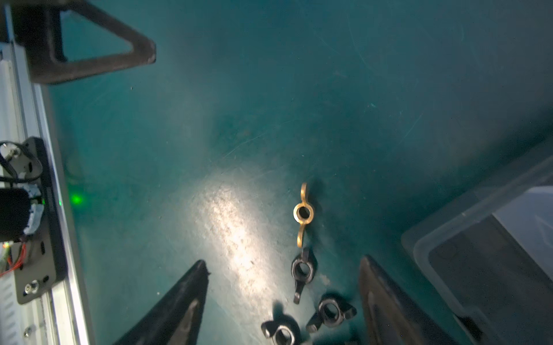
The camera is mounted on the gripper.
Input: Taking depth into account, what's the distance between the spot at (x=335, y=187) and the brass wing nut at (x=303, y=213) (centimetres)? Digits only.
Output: 3.6
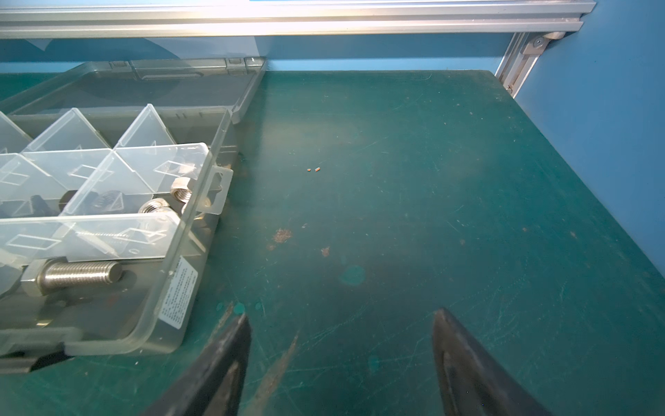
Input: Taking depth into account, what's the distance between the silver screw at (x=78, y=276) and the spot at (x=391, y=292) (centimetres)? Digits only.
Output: 23.5
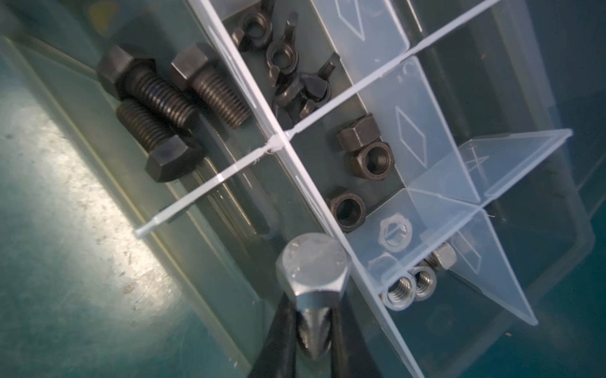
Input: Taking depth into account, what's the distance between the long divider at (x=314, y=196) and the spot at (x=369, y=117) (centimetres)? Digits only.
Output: 6.9
